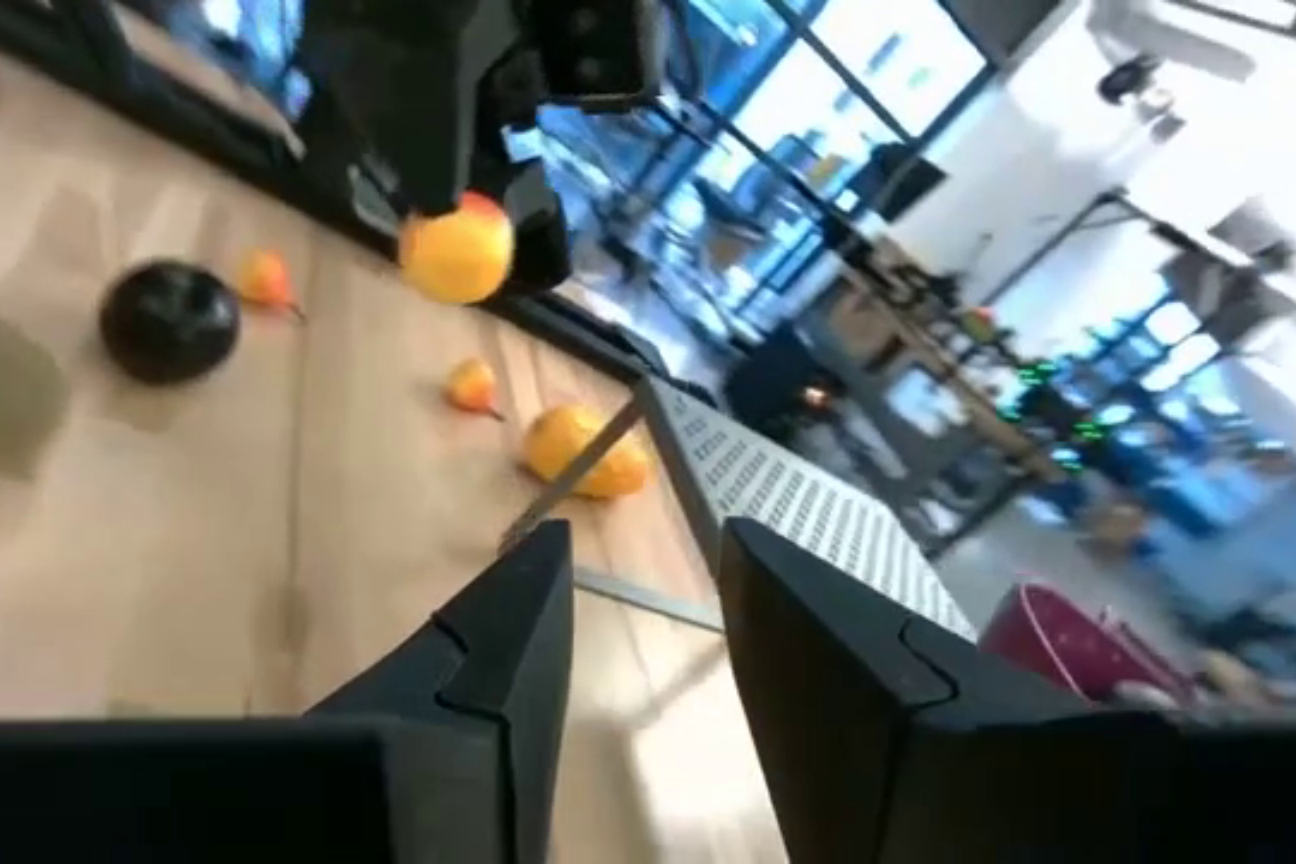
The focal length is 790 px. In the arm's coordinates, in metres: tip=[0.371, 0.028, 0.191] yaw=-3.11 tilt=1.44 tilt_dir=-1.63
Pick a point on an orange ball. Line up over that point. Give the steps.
Orange ball: at (457, 243)
Spot straight below the gripper: below the image
Offset right in the image ≈ -0.044 m
Offset up in the image ≈ 0.125 m
Image right, in the arm's axes = (cos(yaw), sin(yaw)) = (cos(-3.11), sin(-3.11)) = (-1.000, -0.032)
Image up, in the arm's axes = (-sin(yaw), cos(yaw)) = (0.032, -1.000)
Move = offset right × image right + offset up × image up = -0.044 × (-1.000, -0.032) + 0.125 × (0.032, -1.000) = (0.048, -0.124) m
Target = tip + move = (0.371, 0.028) + (0.048, -0.124) = (0.419, -0.096) m
Distance to move = √(0.048² + (-0.124)²) = 0.133 m
Lined up before moving (within 0.02 m)? 0.133 ≥ 0.02, so no
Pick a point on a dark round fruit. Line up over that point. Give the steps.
Dark round fruit: at (169, 308)
Spot straight below the gripper: below the image
Offset right in the image ≈ -0.132 m
Offset up in the image ≈ 0.241 m
Image right, in the arm's axes = (cos(yaw), sin(yaw)) = (cos(-3.11), sin(-3.11)) = (-1.000, -0.032)
Image up, in the arm's axes = (-sin(yaw), cos(yaw)) = (0.032, -1.000)
Move = offset right × image right + offset up × image up = -0.132 × (-1.000, -0.032) + 0.241 × (0.032, -1.000) = (0.140, -0.237) m
Target = tip + move = (0.371, 0.028) + (0.140, -0.237) = (0.511, -0.209) m
Distance to move = √(0.140² + (-0.237)²) = 0.275 m
Lined up before moving (within 0.02 m)? 0.275 ≥ 0.02, so no
